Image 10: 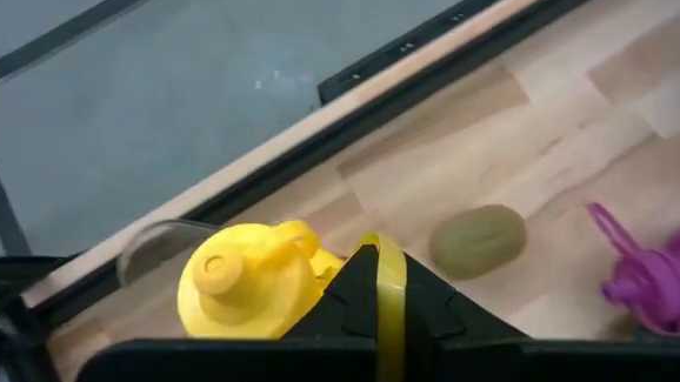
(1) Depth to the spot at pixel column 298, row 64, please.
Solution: Roughly 128.0 cm from the viewpoint.
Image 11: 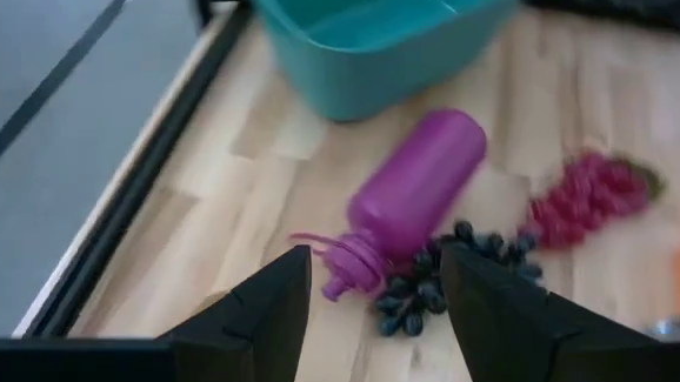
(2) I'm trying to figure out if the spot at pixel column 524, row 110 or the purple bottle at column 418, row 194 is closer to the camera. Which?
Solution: I'd say the purple bottle at column 418, row 194.
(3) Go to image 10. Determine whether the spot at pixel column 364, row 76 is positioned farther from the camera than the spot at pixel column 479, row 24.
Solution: yes
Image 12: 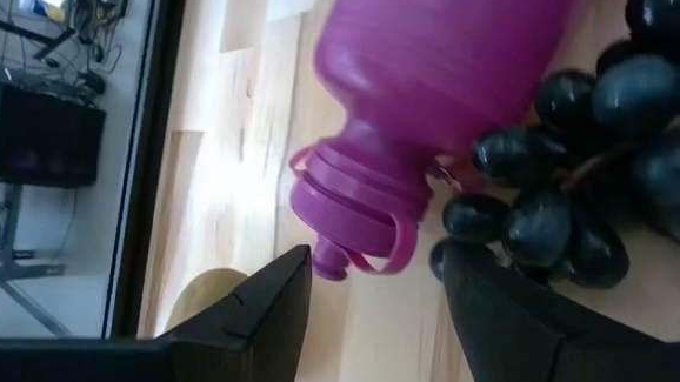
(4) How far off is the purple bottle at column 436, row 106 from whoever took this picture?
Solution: 10.3 cm from the camera.
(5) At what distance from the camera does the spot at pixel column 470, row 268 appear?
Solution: Around 8.8 cm.
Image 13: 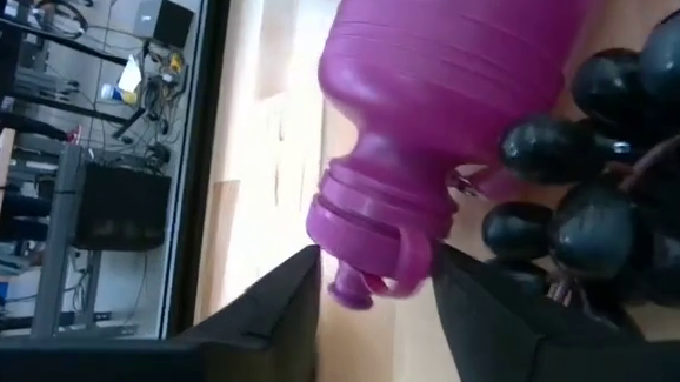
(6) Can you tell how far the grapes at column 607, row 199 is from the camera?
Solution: Around 8.1 cm.
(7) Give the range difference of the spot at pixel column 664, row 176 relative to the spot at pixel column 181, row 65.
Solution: Approximately -272.9 cm.
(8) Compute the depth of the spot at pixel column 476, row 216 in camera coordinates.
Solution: Looks like 14.4 cm.
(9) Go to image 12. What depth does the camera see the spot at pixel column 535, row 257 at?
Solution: 10.2 cm, roughly.
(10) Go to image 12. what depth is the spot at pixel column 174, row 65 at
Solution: I'd estimate 29.7 cm.
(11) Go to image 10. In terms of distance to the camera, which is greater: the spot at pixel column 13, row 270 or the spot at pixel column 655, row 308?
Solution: The spot at pixel column 13, row 270 is further.
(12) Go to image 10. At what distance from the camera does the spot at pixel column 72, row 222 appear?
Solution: I'd estimate 123.4 cm.
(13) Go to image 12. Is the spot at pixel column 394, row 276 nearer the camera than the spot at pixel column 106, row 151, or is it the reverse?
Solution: The closer one is the spot at pixel column 394, row 276.
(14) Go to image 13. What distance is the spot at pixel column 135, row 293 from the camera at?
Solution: The spot at pixel column 135, row 293 sits about 263.0 cm away.
